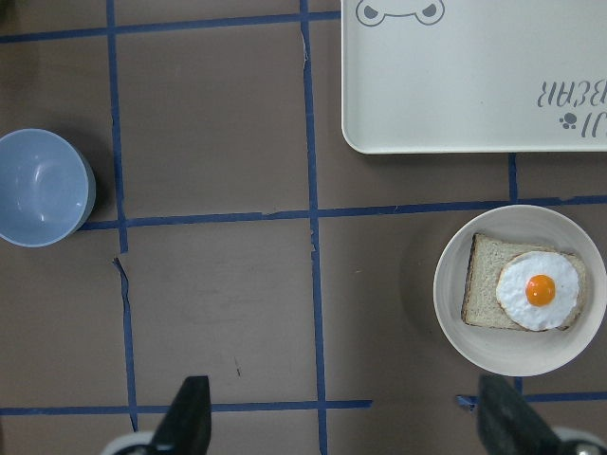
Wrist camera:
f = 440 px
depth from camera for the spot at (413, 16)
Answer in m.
0.523
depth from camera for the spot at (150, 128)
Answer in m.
0.545
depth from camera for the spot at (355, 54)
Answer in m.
0.527
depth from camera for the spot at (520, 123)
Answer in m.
0.522
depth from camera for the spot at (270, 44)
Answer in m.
0.534
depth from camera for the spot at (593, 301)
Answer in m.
0.513
